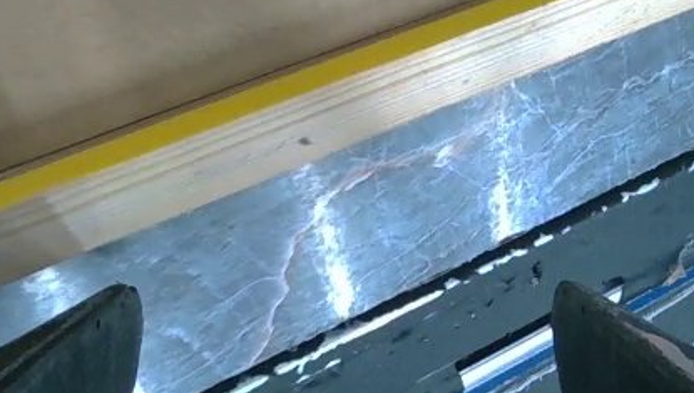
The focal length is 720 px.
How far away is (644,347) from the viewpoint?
0.10 m

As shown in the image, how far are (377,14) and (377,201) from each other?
0.05m

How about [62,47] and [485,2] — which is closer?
[62,47]

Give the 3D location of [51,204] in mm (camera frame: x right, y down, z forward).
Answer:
(-51, 1, 126)

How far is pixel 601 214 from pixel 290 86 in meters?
0.13

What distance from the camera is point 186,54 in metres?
0.14

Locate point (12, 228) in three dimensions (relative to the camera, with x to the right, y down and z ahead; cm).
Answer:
(-5.8, 0.6, 12.5)

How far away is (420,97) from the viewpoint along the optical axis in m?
0.15

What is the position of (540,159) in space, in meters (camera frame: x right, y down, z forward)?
(0.054, -0.010, 0.199)

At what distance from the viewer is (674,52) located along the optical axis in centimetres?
19.9

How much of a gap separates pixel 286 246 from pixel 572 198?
0.09 meters

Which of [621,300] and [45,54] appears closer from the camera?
[45,54]

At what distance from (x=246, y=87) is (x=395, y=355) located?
0.368 ft

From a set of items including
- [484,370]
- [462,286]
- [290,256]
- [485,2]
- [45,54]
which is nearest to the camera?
[45,54]

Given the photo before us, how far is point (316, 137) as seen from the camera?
0.464 feet

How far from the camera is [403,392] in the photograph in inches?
9.26

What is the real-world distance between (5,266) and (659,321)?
24.5 cm

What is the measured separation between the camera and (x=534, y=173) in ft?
0.66

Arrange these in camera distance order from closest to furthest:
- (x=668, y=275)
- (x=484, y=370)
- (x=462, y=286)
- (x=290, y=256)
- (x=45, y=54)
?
(x=45, y=54) → (x=290, y=256) → (x=462, y=286) → (x=484, y=370) → (x=668, y=275)

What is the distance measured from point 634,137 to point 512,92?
0.06 m

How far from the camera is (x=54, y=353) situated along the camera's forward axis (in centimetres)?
10.4

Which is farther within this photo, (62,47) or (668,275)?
(668,275)

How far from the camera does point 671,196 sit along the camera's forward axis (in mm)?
241
